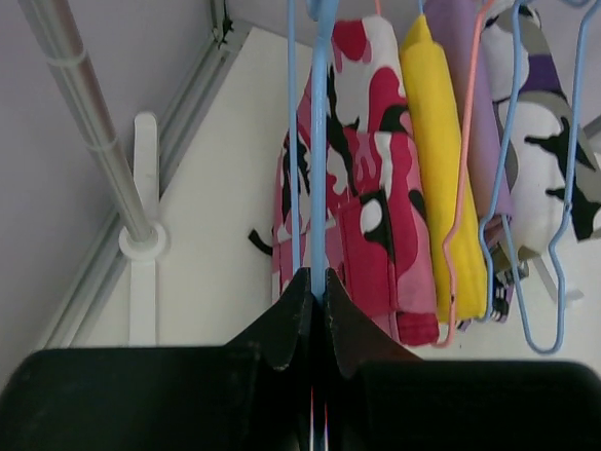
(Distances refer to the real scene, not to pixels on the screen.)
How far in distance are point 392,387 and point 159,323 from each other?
50.2 centimetres

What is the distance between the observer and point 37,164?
1.312ft

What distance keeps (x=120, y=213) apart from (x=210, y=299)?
15.9cm

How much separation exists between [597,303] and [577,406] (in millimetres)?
672

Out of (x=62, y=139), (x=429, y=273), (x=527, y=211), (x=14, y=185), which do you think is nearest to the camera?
(x=429, y=273)

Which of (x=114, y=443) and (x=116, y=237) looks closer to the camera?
(x=114, y=443)

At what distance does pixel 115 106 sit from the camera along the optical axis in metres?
0.50

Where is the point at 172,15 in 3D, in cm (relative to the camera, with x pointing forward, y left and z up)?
(54.7, 17.4, 28.4)

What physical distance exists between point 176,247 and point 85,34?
255 millimetres

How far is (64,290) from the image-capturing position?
1.696ft

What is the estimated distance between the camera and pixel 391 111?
33.1 cm

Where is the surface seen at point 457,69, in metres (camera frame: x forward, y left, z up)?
(0.365, -0.146, 0.145)

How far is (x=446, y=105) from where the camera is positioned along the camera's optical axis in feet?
1.09

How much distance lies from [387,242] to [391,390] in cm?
29.0

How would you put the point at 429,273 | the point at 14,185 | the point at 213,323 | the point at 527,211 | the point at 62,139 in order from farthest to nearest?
the point at 213,323 > the point at 62,139 > the point at 14,185 > the point at 527,211 > the point at 429,273

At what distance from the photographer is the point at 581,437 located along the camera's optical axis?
1.14 inches

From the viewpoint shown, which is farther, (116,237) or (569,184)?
(116,237)

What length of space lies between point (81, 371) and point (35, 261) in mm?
496

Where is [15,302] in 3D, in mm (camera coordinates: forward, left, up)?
(439, 307, -83)

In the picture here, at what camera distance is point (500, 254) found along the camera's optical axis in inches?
13.94

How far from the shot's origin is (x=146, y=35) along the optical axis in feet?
1.66

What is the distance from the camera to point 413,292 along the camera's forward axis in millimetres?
294

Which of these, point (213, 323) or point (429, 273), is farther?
point (213, 323)
